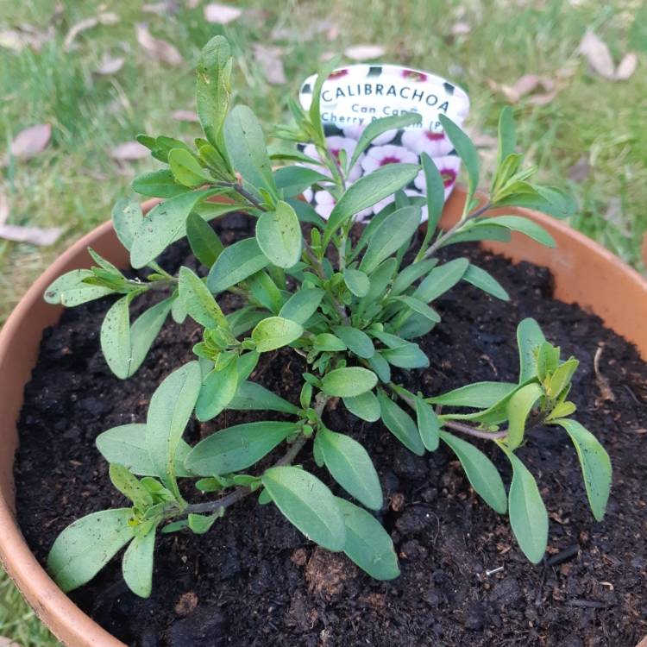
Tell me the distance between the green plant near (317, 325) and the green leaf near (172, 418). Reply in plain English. Roughly 2.5 in in a straight line.
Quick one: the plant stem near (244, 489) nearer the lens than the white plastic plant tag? Yes
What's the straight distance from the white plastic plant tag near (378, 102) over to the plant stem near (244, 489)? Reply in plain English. Approximately 6.4 in.
